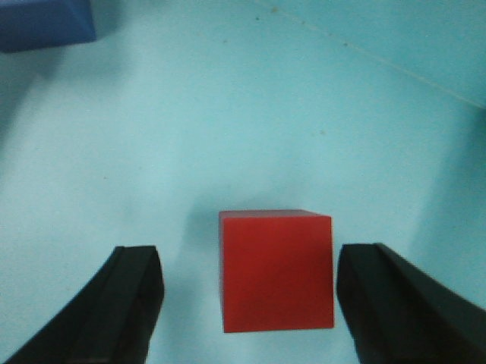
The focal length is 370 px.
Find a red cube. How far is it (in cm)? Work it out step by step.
Position in the image: (277, 286)
Edge pixels: (221, 271), (332, 268)
Size in pixels = sqrt((332 - 221)^2 + (271 - 268)^2) = 111 px
Actual size: about 3.6 cm
Distance = focal length * actual size / size in pixels = 370 * 3.6 / 111 = 12.0 cm
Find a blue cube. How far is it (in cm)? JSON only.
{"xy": [33, 24], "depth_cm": 12.9}
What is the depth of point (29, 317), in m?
0.15
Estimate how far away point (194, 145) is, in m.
0.16
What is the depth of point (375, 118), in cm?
16.4
